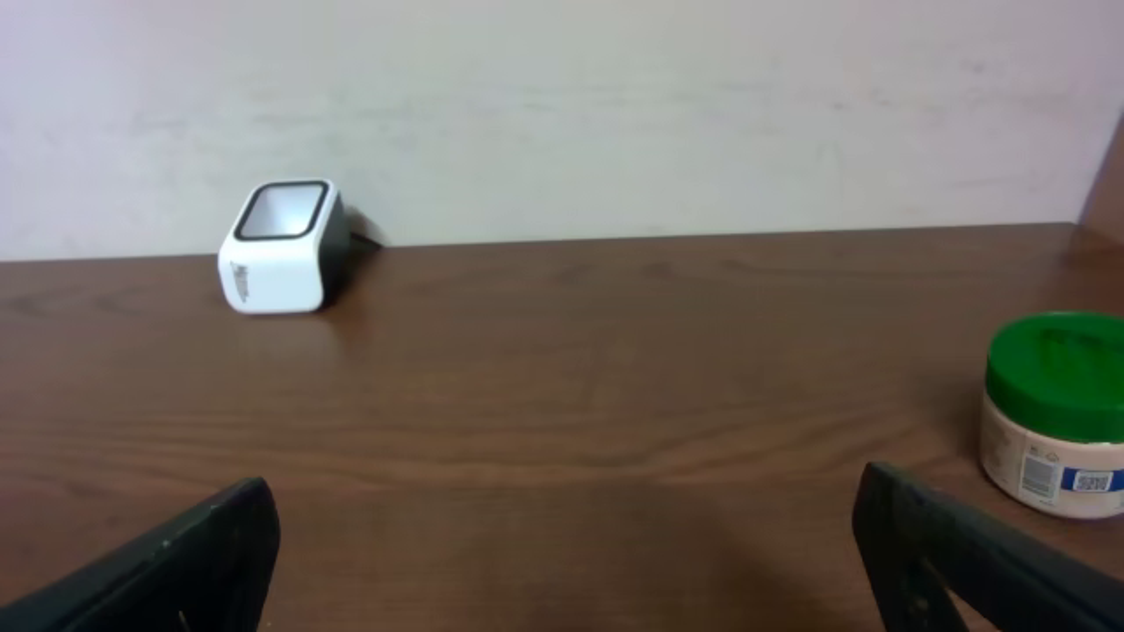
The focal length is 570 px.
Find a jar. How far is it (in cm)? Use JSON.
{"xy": [1051, 423], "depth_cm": 26.3}
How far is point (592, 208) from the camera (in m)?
0.59
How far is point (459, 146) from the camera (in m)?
0.56
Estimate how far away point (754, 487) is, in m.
0.31
